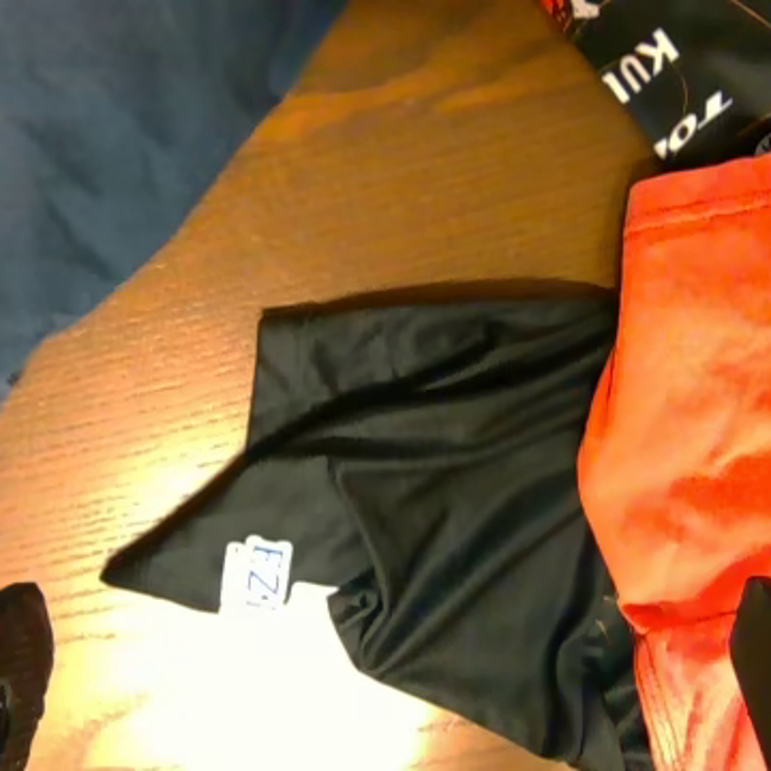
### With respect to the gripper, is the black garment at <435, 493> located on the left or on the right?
right

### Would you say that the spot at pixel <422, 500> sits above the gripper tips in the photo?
yes

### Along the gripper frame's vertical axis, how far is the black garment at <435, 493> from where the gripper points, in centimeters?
down: 8.6 cm

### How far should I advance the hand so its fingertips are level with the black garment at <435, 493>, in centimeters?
~16.5 cm

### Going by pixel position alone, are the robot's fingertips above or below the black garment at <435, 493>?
below

